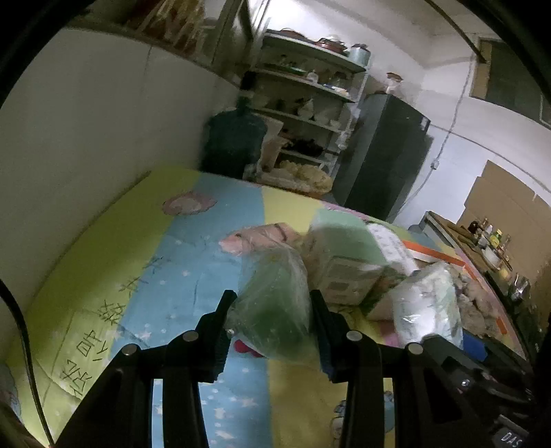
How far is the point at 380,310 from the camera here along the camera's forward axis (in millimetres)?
196

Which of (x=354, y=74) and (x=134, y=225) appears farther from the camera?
(x=354, y=74)

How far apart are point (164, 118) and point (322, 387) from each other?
0.539m

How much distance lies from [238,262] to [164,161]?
0.391 metres

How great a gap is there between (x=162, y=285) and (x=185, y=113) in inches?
21.06

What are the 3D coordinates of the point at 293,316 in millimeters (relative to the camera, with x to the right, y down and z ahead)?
(9, 35, 93)

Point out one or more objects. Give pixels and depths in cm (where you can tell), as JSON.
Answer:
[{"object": "water jug", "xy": [234, 144]}, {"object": "fridge", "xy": [385, 158], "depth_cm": 168.7}, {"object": "mint-green box", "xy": [344, 255], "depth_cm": 18.2}, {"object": "pink wrapped pack", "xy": [265, 237]}, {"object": "cartoon play mat", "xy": [137, 255], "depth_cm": 19.7}]

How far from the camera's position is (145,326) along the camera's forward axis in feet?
0.466

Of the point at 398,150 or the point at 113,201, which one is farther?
the point at 398,150

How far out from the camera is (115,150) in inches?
9.20

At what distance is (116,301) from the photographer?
147 mm

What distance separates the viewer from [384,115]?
4.667 ft

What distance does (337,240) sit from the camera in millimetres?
198

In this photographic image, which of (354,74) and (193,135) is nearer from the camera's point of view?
(193,135)

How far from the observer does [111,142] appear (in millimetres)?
216

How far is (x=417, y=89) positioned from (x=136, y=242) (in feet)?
9.860

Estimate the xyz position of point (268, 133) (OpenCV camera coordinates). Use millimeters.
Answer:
(-36, -651, 1175)

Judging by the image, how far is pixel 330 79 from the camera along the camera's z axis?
1.630 m
